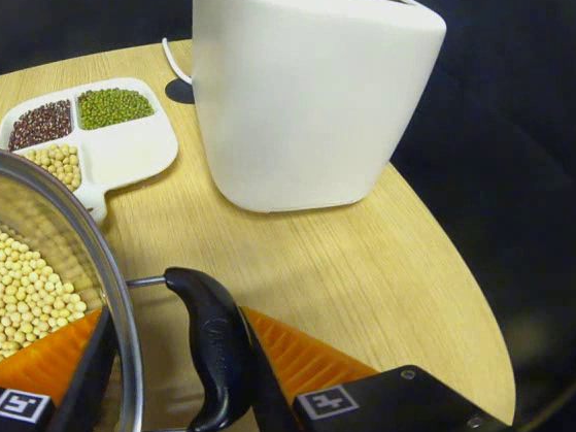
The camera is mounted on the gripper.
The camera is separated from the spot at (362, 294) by nineteen centimetres.
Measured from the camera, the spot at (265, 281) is eighteen centimetres away.
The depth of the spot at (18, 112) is twenty-two centimetres.
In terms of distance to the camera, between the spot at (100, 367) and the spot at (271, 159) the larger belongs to the spot at (271, 159).
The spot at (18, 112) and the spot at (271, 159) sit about twenty-four centimetres from each other.
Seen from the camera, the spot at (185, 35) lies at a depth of thirty-nine centimetres.
